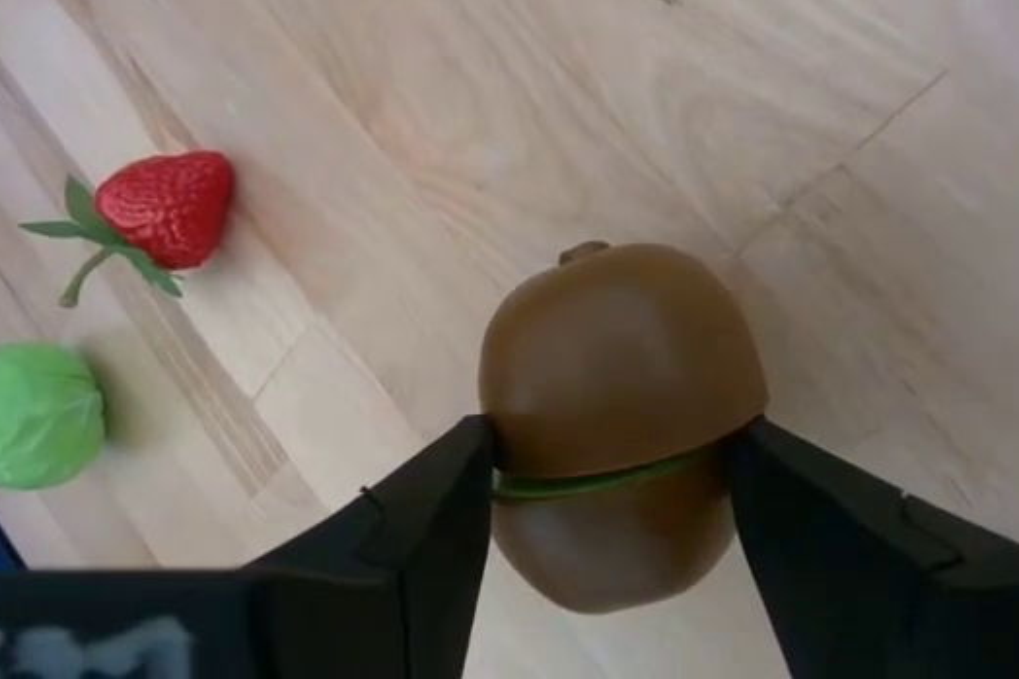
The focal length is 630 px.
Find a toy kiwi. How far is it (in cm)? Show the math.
Position in the image: (621, 370)
Edges: (609, 246), (643, 604)
Size in the image = sqrt((643 - 609)^2 + (604 - 246)^2) = 360 px
Real size: about 6.1 cm
Distance from the camera = focal length * real size / size in the image = 630 * 6.1 / 360 = 10.7 cm
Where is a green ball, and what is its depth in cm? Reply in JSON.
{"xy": [16, 407], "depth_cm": 19.8}
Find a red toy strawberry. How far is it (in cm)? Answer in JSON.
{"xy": [154, 214], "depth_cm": 16.4}
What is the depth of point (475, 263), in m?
0.16
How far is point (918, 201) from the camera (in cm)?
11.6
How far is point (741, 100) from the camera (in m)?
0.12
